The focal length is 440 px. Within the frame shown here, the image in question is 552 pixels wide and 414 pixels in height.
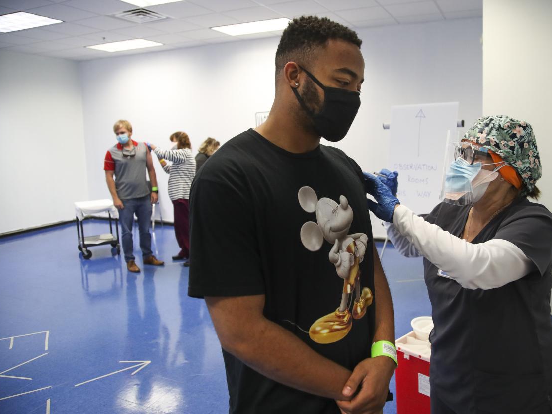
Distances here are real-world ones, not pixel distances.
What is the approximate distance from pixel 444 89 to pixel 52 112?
21.6 feet

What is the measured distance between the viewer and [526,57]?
3459 mm

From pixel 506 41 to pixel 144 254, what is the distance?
440 centimetres

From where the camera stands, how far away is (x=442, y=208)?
66.4 inches

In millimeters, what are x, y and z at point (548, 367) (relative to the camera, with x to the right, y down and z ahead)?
(830, 487, 1335)

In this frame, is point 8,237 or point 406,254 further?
point 8,237

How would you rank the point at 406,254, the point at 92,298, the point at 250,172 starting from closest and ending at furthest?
the point at 250,172 < the point at 406,254 < the point at 92,298

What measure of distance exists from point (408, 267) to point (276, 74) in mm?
4290

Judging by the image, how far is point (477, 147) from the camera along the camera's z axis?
4.74ft

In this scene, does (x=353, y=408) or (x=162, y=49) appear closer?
(x=353, y=408)

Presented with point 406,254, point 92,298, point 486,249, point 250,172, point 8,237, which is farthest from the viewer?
point 8,237

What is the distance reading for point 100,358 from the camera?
313 cm

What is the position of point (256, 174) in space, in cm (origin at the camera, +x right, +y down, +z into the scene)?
(-4, -7, 95)

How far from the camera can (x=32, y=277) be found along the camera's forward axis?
5101 mm

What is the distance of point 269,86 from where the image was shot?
6726 millimetres

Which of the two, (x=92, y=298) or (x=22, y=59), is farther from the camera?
(x=22, y=59)

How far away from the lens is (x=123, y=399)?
2618 millimetres

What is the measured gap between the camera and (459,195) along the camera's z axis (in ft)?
4.99

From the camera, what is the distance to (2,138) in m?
7.24

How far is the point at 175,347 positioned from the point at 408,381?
6.01ft

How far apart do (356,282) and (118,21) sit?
18.1 ft

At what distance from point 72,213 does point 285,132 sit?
329 inches

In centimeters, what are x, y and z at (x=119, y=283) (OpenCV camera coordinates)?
(-168, 82, 481)
